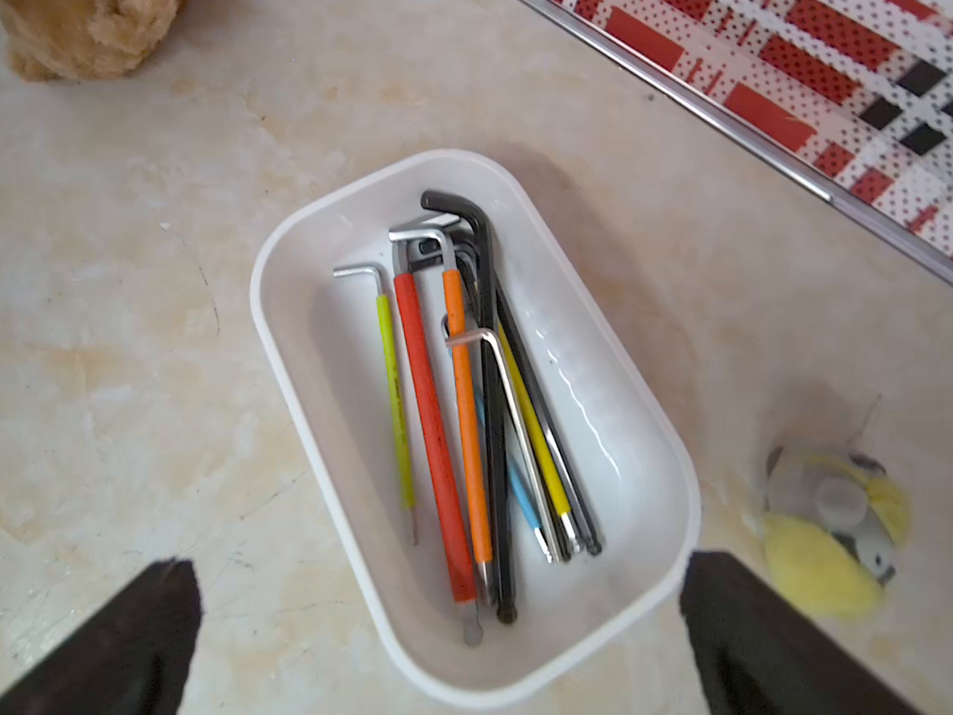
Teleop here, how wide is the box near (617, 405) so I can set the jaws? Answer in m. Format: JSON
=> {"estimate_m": 0.175}
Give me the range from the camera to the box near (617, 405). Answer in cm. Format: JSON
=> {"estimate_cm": 31.5}
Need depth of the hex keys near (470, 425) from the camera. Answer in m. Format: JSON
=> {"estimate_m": 0.316}
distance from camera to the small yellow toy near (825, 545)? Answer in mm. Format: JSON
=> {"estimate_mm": 270}
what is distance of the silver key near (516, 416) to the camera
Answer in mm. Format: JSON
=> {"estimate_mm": 322}
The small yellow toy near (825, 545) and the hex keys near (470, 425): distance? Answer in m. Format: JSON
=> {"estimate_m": 0.187}
